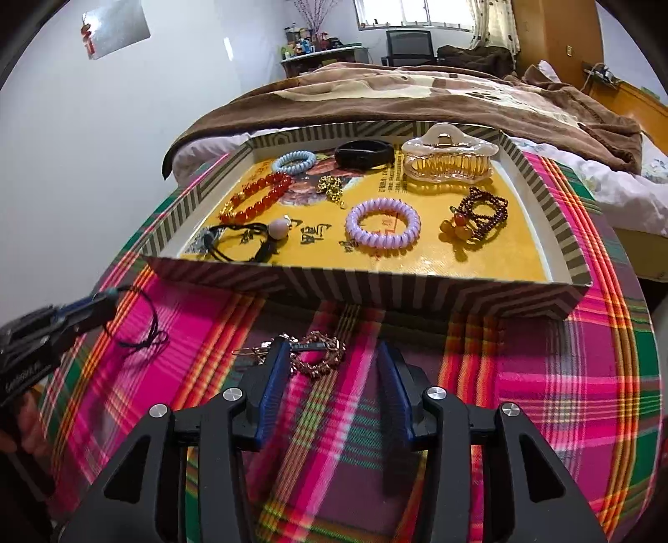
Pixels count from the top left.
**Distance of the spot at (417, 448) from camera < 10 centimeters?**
Yep.

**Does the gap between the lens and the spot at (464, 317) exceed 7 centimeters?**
Yep.

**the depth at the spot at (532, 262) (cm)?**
Around 13.6 centimeters.

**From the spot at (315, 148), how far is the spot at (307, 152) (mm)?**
Around 27 millimeters.

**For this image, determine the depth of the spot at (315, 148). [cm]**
Around 29.6 centimeters.

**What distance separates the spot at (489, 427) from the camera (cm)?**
Around 6.2 centimeters.

